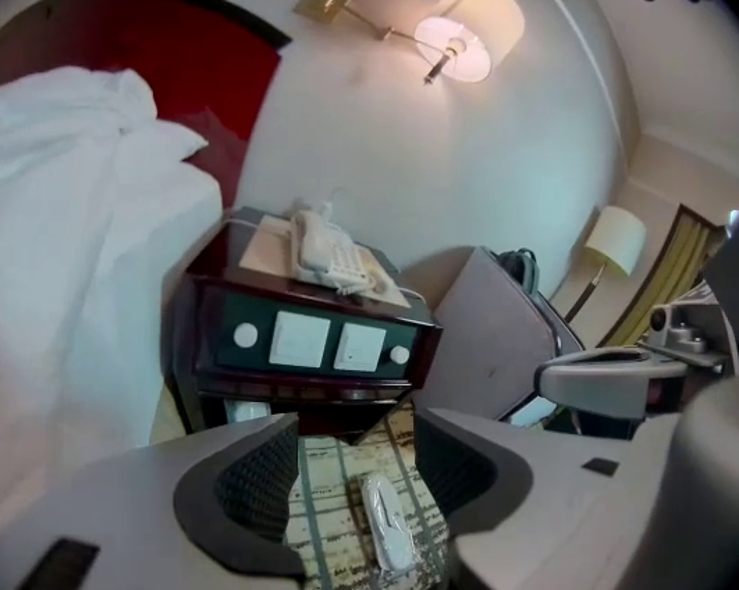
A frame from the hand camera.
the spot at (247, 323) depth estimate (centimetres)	28.7
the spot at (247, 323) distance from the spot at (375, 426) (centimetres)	47.3
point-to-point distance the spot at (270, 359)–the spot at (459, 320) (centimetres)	73.1
